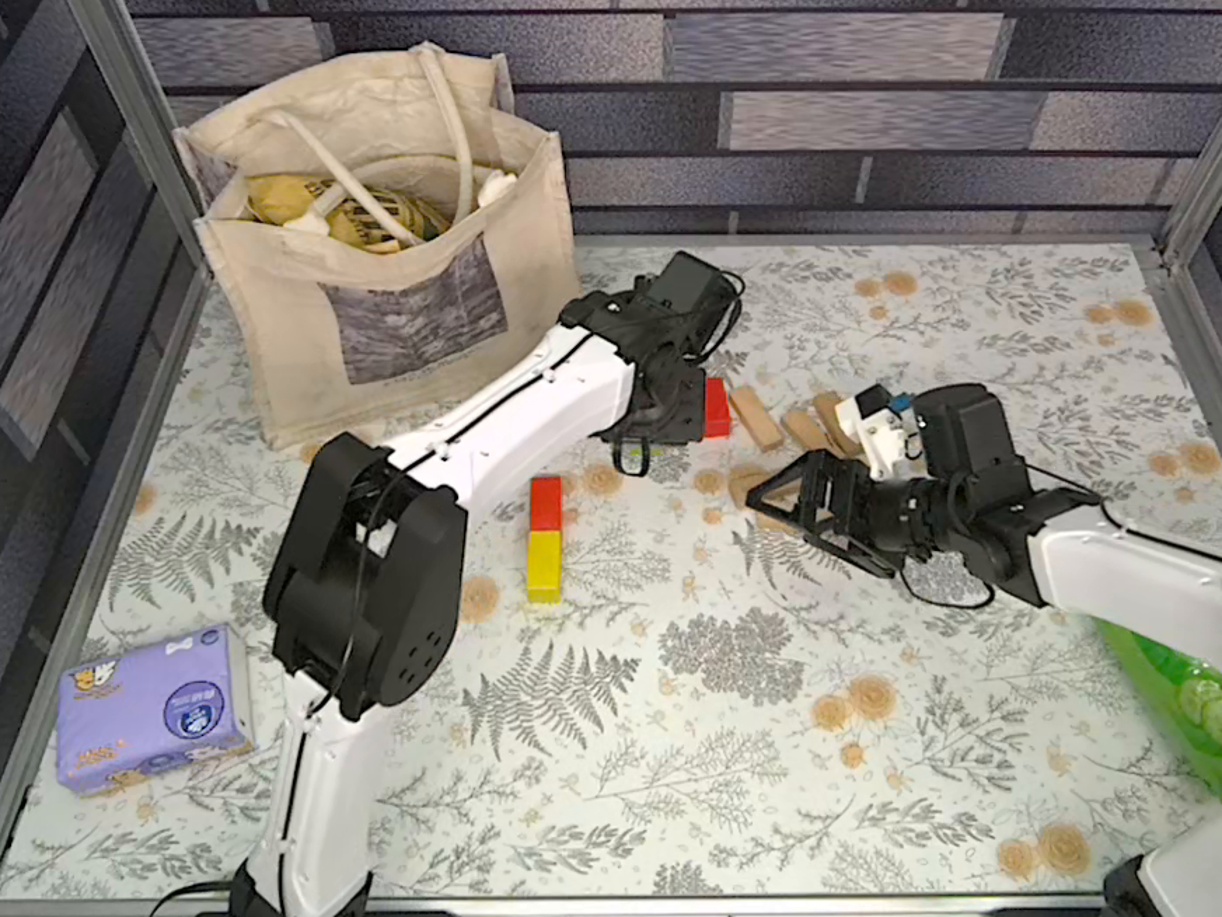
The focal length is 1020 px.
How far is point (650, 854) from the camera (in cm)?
81.0
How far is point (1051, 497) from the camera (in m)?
0.709
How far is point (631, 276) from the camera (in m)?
1.208
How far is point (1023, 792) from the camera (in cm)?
83.8
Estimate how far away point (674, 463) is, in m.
1.042
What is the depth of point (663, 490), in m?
1.021
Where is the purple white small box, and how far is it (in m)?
(181, 700), 0.826 m
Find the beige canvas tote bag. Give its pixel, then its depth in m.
(377, 219), 0.910 m
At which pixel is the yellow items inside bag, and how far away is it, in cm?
(269, 199), 92.3 cm
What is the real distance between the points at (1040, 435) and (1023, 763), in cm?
34.3
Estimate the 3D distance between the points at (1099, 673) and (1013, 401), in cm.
29.9
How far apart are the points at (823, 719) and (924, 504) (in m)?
0.231
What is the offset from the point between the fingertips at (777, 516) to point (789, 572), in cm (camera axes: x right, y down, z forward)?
2.0, 6.4, 6.3
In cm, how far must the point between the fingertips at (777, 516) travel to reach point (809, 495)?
10.2
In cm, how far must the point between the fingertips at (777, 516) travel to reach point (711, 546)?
11.2
